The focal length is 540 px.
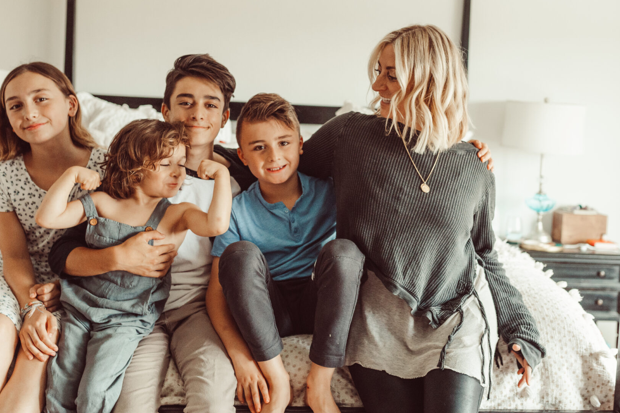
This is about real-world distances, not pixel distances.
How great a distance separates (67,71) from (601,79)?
8.42ft

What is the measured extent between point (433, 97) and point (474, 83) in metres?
1.68

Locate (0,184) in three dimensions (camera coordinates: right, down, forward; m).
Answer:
(-0.75, -0.05, 1.29)

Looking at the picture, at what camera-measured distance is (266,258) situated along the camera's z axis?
1308 mm

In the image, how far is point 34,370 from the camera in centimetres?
103

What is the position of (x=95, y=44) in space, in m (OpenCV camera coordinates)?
(-1.00, -0.76, 2.49)

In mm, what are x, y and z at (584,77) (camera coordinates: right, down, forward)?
(1363, -643, 2772)

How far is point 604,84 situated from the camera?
277 centimetres

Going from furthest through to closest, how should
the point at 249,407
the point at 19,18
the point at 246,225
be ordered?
the point at 19,18
the point at 246,225
the point at 249,407

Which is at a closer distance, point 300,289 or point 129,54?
point 300,289

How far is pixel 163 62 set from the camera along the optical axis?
2.53m

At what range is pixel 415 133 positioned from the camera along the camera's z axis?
1.20 m

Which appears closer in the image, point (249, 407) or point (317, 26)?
point (249, 407)

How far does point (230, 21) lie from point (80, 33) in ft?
2.29

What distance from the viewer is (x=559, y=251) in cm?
237

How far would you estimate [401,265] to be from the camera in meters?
1.14

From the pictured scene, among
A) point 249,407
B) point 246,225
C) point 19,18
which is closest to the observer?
point 249,407

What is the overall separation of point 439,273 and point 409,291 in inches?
3.1

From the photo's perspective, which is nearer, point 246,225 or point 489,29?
point 246,225

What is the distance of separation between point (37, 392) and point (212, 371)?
0.33m

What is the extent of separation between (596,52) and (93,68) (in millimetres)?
2451

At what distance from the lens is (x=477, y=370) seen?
1.05 meters

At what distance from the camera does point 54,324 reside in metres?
1.08
